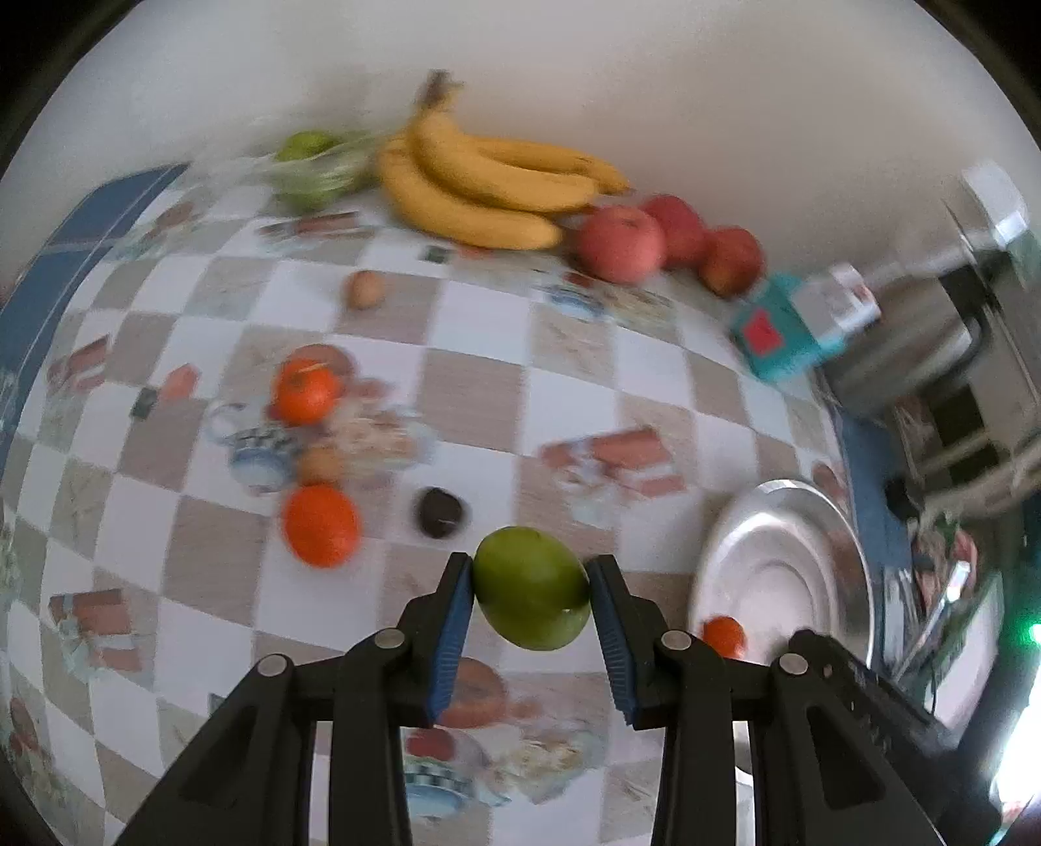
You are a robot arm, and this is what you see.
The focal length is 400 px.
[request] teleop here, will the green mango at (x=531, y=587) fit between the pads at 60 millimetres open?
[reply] Yes
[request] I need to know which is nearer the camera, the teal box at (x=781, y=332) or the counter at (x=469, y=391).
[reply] counter
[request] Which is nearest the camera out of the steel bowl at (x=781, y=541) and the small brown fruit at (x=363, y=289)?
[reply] small brown fruit
